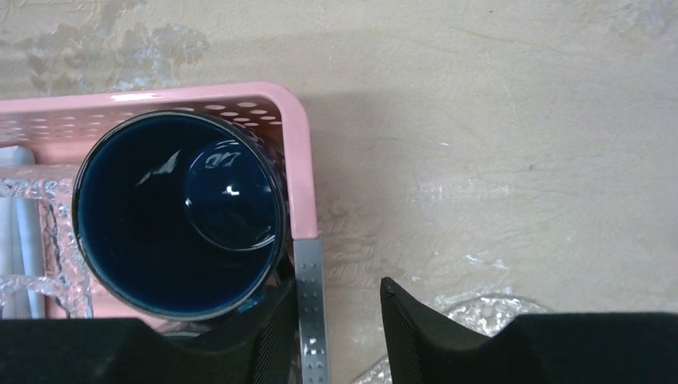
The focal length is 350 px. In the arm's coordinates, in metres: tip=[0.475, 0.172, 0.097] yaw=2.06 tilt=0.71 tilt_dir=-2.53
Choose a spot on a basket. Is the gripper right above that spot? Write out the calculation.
Basket: pixel (55, 126)
Where the gripper would land: (352, 248)
Offset right in the image ≈ -0.152 m
Offset up in the image ≈ 0.072 m
Image right, in the arm's axes = (cos(yaw), sin(yaw)) = (cos(2.06), sin(2.06)) = (-0.470, 0.883)
Image up, in the arm's axes = (-sin(yaw), cos(yaw)) = (-0.883, -0.470)
Move = offset right × image right + offset up × image up = -0.152 × (-0.470, 0.883) + 0.072 × (-0.883, -0.470) = (0.008, -0.168) m
Goal = tip + move = (0.475, 0.172) + (0.008, -0.168) = (0.483, 0.004) m
Length of the move = √(0.008² + (-0.168)²) = 0.168 m
Lined up (within 0.02 m)? 0.168 ≥ 0.02, so no
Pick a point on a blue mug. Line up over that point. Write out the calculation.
Blue mug: pixel (182, 219)
Where the gripper would land: (352, 248)
Offset right in the image ≈ -0.097 m
Offset up in the image ≈ 0.021 m
Image right, in the arm's axes = (cos(yaw), sin(yaw)) = (cos(2.06), sin(2.06)) = (-0.470, 0.883)
Image up, in the arm's axes = (-sin(yaw), cos(yaw)) = (-0.883, -0.470)
Move = offset right × image right + offset up × image up = -0.097 × (-0.470, 0.883) + 0.021 × (-0.883, -0.470) = (0.027, -0.096) m
Goal = tip + move = (0.475, 0.172) + (0.027, -0.096) = (0.502, 0.076) m
Length of the move = √(0.027² + (-0.096)²) = 0.100 m
Lined up already (within 0.02 m)? 0.100 ≥ 0.02, so no
